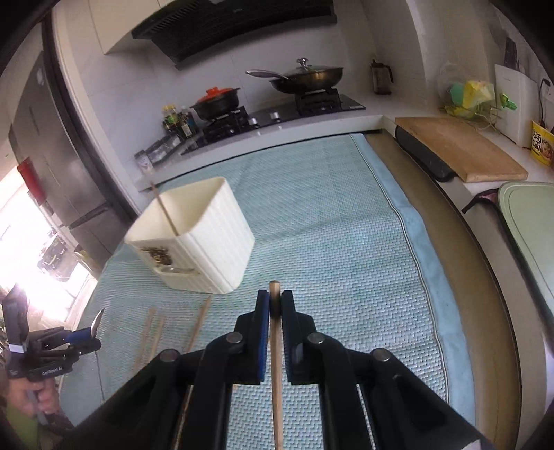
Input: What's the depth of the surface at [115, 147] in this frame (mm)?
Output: 678 millimetres
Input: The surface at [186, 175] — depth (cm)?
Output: 74.9 centimetres
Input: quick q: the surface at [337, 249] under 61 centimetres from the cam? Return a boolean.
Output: true
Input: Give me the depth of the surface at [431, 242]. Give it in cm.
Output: 25.4 centimetres
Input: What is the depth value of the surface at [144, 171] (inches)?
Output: 32.3 inches
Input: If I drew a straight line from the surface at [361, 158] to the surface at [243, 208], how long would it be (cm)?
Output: 31.6 centimetres
